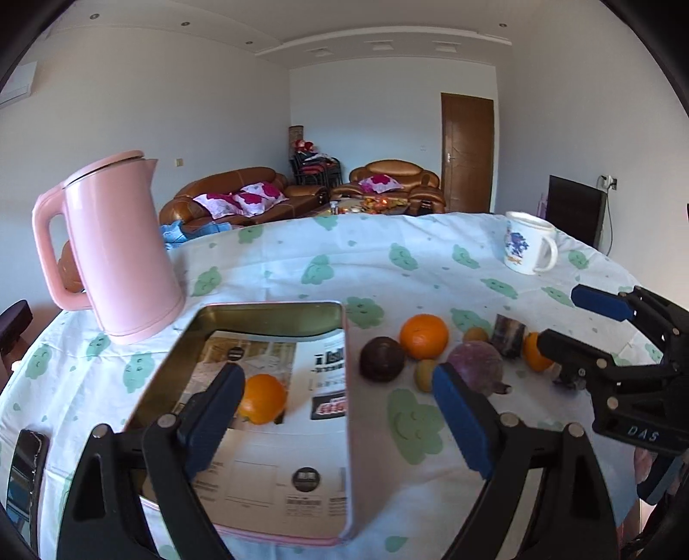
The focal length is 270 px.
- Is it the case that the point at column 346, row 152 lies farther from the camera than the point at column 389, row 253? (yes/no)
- yes
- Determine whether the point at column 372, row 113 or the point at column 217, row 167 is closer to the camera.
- the point at column 217, row 167
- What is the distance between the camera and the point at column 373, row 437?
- about 17 cm
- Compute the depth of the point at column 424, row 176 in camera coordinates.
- about 338 cm
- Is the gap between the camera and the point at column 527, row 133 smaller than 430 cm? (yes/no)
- yes
